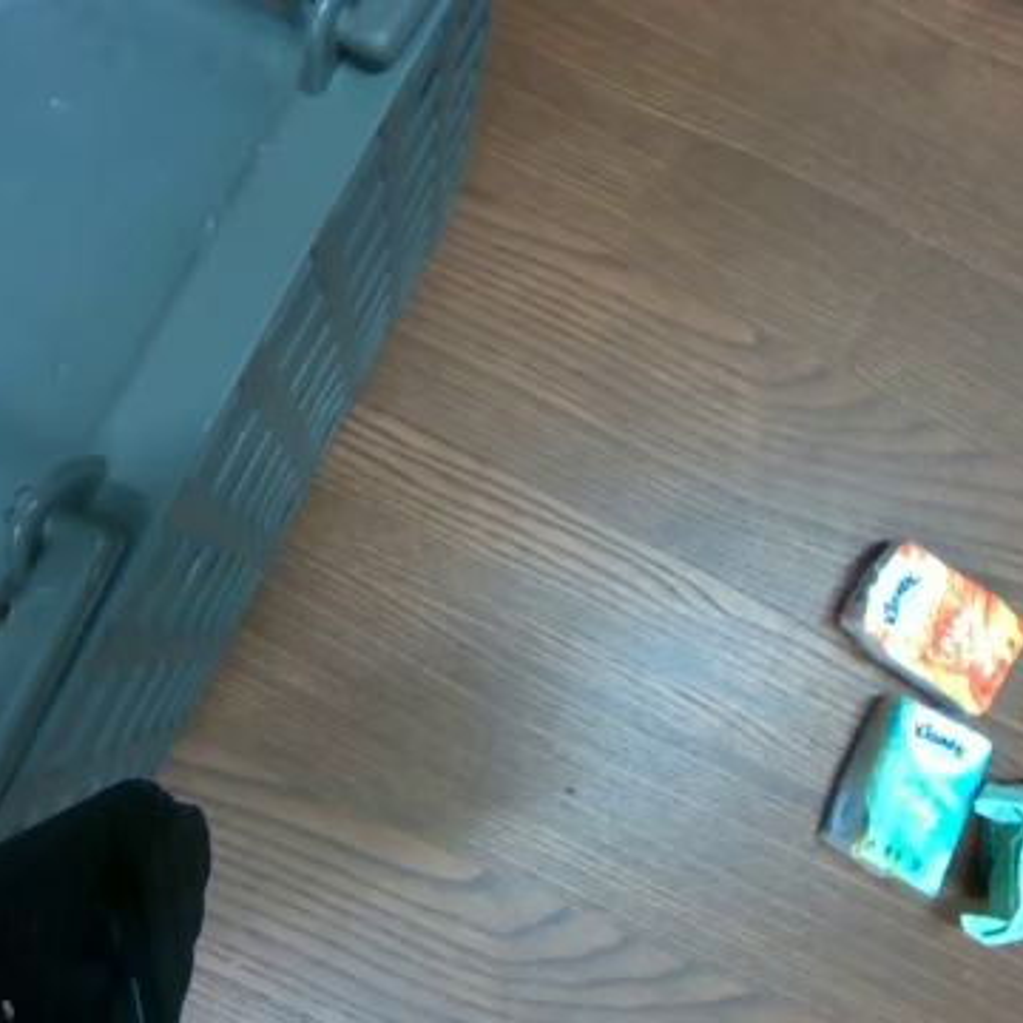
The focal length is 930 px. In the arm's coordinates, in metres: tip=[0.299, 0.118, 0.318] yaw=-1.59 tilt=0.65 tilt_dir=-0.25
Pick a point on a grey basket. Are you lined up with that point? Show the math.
Grey basket: pixel (80, 203)
Spot straight below the gripper: (500, 717)
Gap right in the picture ≈ -0.189 m
Gap up in the picture ≈ 0.214 m
Picture right, in the arm's axes = (cos(yaw), sin(yaw)) = (cos(-1.59), sin(-1.59)) = (-0.019, -1.000)
Picture up, in the arm's axes = (-sin(yaw), cos(yaw)) = (1.000, -0.019)
Move = gap right · picture right + gap up · picture up = -0.189 · (-0.019, -1.000) + 0.214 · (1.000, -0.019) = (0.218, 0.185) m
Goal = tip + move = (0.299, 0.118) + (0.218, 0.185) = (0.517, 0.303) m
Length of the move = √(0.218² + 0.185²) = 0.286 m
Lined up (within 0.02 m)? 0.286 ≥ 0.02, so no
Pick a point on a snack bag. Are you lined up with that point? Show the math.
Snack bag: pixel (942, 629)
Spot straight below the gripper: (500, 717)
Gap right in the picture ≈ 0.197 m
Gap up in the picture ≈ 0.042 m
Picture right, in the arm's axes = (cos(yaw), sin(yaw)) = (cos(-1.59), sin(-1.59)) = (-0.019, -1.000)
Picture up, in the arm's axes = (-sin(yaw), cos(yaw)) = (1.000, -0.019)
Move = gap right · picture right + gap up · picture up = 0.197 · (-0.019, -1.000) + 0.042 · (1.000, -0.019) = (0.038, -0.198) m
Goal = tip + move = (0.299, 0.118) + (0.038, -0.198) = (0.337, -0.080) m
Length of the move = √(0.038² + (-0.198)²) = 0.202 m
Lined up (within 0.02 m)? 0.202 ≥ 0.02, so no
